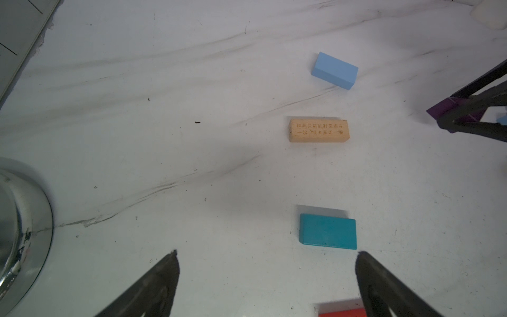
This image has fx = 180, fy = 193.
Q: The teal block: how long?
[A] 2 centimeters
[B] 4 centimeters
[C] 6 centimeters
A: C
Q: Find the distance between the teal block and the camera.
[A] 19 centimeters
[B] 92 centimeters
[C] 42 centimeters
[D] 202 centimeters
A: A
